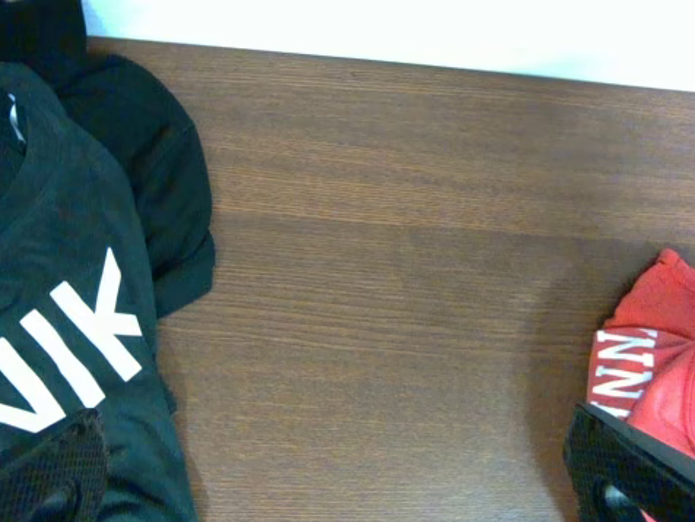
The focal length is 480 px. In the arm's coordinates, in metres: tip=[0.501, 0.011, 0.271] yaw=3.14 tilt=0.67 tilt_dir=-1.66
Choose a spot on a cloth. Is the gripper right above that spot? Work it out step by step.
Cloth: at (694, 344)
Where the gripper would land: (313, 381)
Offset right in the picture ≈ 0.282 m
Offset up in the picture ≈ 0.028 m
Picture right, in the arm's axes = (cos(yaw), sin(yaw)) = (cos(3.14), sin(3.14)) = (-1.000, 0.002)
Picture up, in the arm's axes = (-sin(yaw), cos(yaw)) = (-0.002, -1.000)
Move = offset right × picture right + offset up × picture up = 0.282 × (-1.000, 0.002) + 0.028 × (-0.002, -1.000) = (-0.282, -0.027) m
New position = tip + move = (0.501, 0.011) + (-0.282, -0.027) = (0.219, -0.016) m
Distance to move = √((-0.282)² + (-0.027)²) = 0.283 m
Lined up (within 0.02 m)? 0.283 ≥ 0.02, so no
